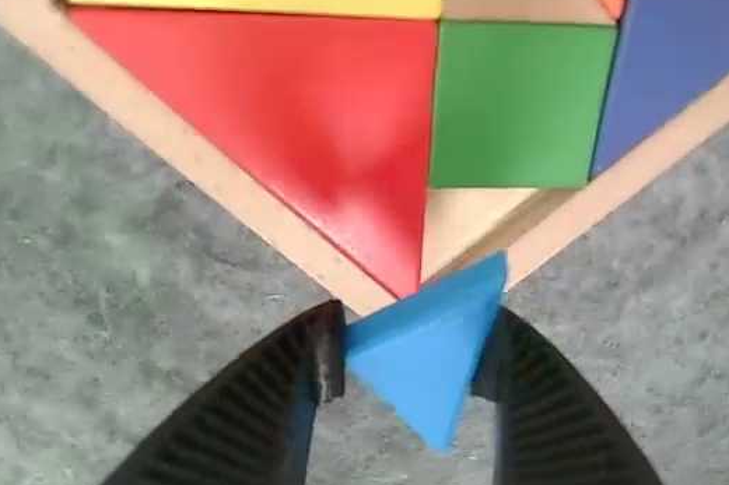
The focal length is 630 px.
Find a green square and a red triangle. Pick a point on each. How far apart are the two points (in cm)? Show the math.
Green square: pixel (522, 99), depth ≈ 13.0 cm
Red triangle: pixel (300, 115), depth ≈ 12.9 cm
Offset across the image ≈ 4.6 cm
Depth offset = 13.0 - 12.9 = 0.1 cm
Total distance = √(offset across the image² + depth offset²) = √(4.6² + 0.1²) = 4.6 cm
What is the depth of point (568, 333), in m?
0.173
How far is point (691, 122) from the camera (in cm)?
13.7
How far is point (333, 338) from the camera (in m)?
0.114
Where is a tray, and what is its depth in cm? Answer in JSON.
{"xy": [31, 7], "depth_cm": 11.6}
